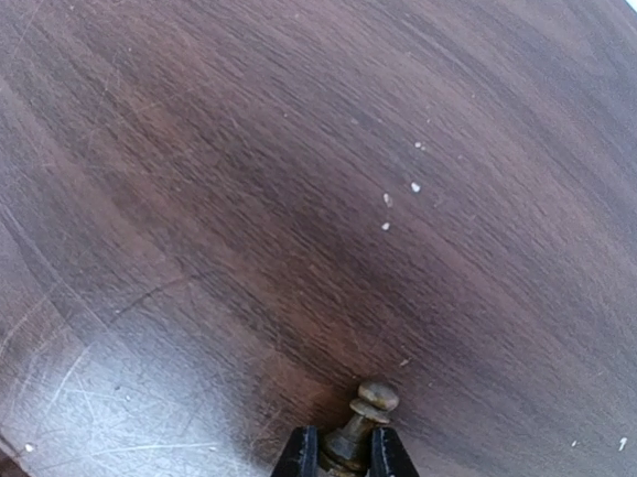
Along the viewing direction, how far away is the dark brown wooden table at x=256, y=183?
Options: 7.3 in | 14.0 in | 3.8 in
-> 3.8 in
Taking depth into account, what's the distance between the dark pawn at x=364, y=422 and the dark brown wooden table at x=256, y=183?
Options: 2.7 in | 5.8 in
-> 2.7 in
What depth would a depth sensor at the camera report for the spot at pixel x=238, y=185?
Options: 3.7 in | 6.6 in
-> 3.7 in
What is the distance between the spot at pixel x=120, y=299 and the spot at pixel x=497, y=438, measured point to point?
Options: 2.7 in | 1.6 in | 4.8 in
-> 4.8 in
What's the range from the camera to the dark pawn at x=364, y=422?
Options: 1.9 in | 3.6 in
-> 3.6 in
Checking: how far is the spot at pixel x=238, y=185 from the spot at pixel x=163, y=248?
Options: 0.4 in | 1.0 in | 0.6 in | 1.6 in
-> 1.0 in
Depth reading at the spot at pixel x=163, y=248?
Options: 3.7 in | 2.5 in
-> 3.7 in
